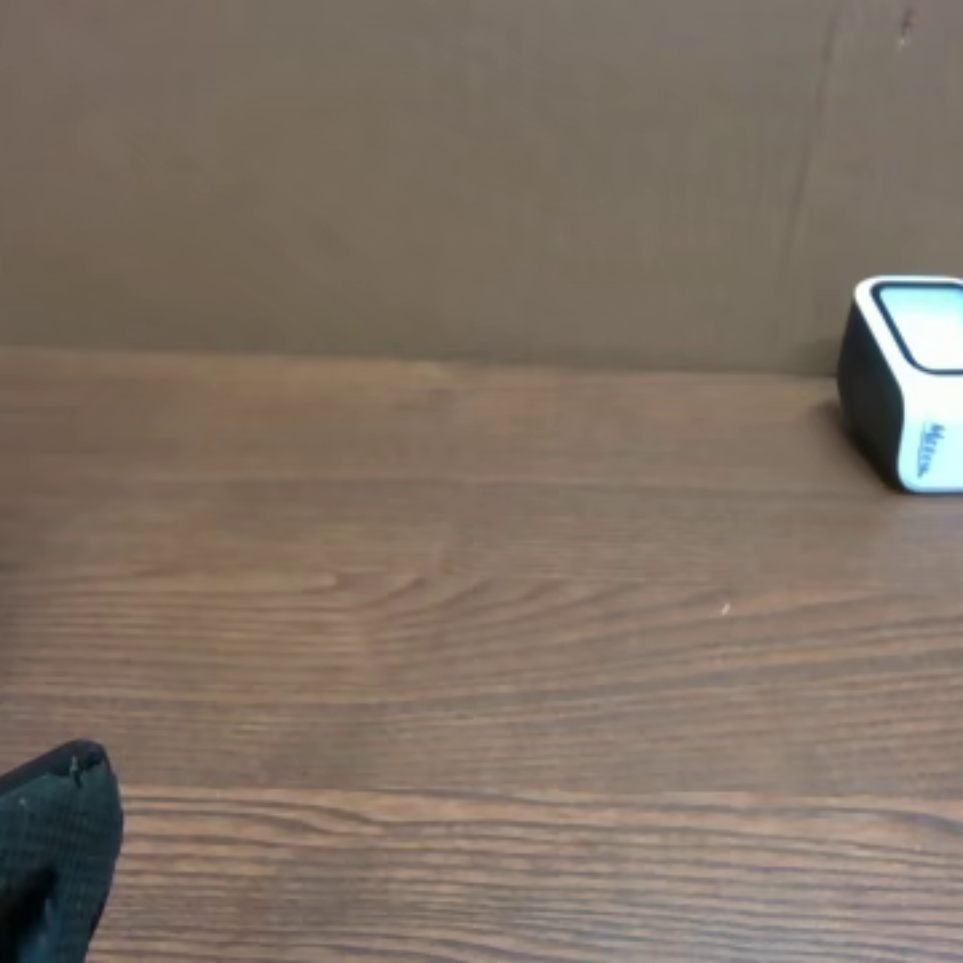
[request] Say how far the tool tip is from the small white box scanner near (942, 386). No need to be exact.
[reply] Roughly 44 cm
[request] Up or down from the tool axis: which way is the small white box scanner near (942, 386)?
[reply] Down
